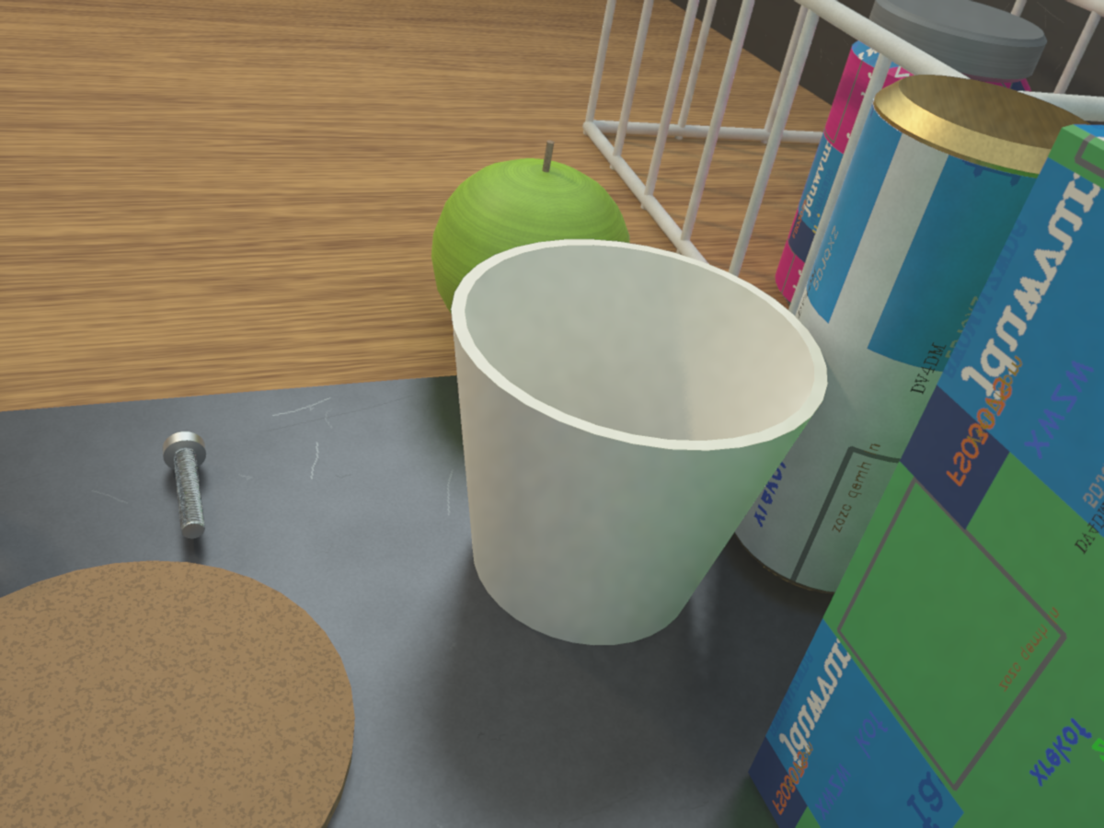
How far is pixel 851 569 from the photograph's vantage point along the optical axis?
0.183 meters

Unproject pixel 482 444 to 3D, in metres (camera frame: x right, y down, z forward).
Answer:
(-0.016, 0.007, 0.219)

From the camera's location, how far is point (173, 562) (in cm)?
24.2

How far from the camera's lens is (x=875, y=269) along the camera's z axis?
0.725 feet

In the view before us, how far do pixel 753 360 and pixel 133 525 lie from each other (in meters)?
0.169

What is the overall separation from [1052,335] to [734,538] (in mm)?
161

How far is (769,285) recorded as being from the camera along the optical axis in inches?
16.87

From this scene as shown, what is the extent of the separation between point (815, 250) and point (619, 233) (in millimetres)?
71

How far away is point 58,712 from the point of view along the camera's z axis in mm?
205

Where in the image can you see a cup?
(632, 366)

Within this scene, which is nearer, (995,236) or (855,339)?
(995,236)

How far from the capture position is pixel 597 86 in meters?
0.524

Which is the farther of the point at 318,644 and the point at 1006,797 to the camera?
the point at 318,644

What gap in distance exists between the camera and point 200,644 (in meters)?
0.224

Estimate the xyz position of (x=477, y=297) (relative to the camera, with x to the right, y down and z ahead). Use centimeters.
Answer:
(-1.8, -2.9, 23.7)

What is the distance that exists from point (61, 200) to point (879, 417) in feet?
1.076

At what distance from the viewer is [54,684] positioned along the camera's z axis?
210 millimetres

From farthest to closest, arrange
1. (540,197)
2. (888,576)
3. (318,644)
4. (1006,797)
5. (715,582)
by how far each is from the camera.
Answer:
(540,197), (715,582), (318,644), (888,576), (1006,797)
